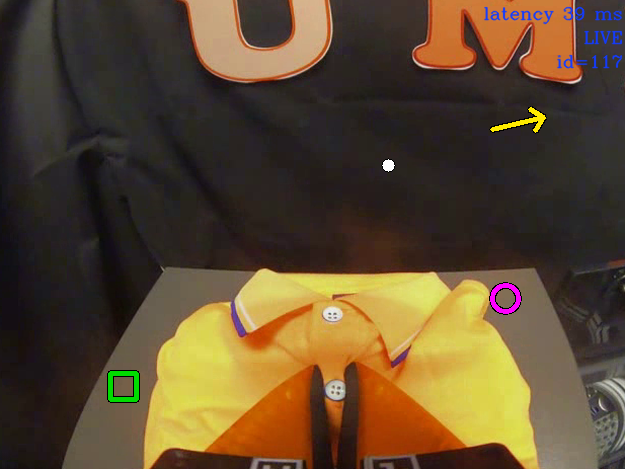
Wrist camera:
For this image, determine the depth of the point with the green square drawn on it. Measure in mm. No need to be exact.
247 mm.
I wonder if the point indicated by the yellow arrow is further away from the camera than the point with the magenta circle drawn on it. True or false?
True.
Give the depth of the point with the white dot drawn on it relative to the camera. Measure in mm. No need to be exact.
652 mm.
